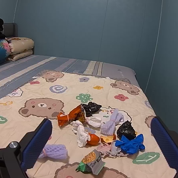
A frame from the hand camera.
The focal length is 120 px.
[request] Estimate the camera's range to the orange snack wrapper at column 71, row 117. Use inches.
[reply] 19.4 inches
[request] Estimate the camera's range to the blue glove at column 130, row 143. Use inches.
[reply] 13.9 inches
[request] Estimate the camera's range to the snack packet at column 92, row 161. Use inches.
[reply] 11.2 inches
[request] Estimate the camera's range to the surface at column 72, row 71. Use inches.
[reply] 51.3 inches
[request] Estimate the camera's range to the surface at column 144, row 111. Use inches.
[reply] 23.7 inches
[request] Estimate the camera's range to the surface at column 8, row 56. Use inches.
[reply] 58.0 inches
